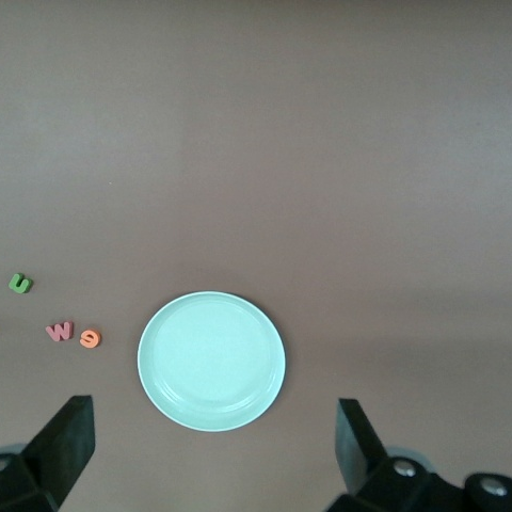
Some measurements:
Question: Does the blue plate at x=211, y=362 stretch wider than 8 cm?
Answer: Yes

